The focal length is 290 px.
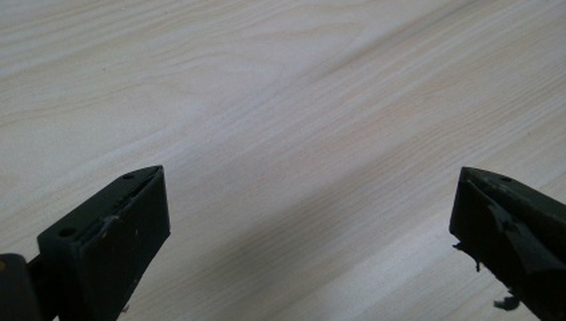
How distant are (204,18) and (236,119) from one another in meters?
0.066

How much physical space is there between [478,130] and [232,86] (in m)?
0.143

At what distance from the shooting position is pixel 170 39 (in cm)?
16.2

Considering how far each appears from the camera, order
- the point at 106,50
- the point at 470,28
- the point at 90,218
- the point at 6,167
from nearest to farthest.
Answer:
the point at 90,218 → the point at 6,167 → the point at 106,50 → the point at 470,28

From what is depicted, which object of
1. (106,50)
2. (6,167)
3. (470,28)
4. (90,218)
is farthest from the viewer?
(470,28)

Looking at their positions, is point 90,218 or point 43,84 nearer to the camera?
point 90,218

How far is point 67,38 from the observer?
0.512ft

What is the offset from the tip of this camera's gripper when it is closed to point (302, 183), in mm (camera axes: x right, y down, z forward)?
(0, 4, 34)

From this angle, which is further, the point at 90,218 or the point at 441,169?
the point at 441,169

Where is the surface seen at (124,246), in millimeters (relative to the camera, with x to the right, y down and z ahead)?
(-38, 20, 69)

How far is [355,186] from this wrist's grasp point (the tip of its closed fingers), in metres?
0.047

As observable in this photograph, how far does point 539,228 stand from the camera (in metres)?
0.063

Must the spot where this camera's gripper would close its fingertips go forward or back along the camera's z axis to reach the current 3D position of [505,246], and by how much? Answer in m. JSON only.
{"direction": "back", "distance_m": 0.045}

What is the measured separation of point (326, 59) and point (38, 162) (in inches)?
6.19

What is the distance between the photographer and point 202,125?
151 mm

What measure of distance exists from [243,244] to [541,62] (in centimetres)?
21.4

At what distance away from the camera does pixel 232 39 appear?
0.544ft

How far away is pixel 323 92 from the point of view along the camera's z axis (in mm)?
162

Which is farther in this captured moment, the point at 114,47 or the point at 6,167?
the point at 114,47

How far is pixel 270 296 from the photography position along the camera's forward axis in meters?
0.132

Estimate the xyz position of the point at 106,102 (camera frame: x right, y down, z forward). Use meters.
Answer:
(-0.091, -0.030, 0.149)

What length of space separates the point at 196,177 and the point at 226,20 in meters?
0.094

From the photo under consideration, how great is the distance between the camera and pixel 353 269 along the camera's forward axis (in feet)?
0.456

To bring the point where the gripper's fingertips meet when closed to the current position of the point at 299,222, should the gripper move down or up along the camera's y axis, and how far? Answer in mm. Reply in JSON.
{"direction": "down", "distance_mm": 23}

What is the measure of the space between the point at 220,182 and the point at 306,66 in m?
0.081

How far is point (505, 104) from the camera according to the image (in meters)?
0.173

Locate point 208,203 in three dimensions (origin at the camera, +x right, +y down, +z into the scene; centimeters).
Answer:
(-3.6, 2.1, 14.0)
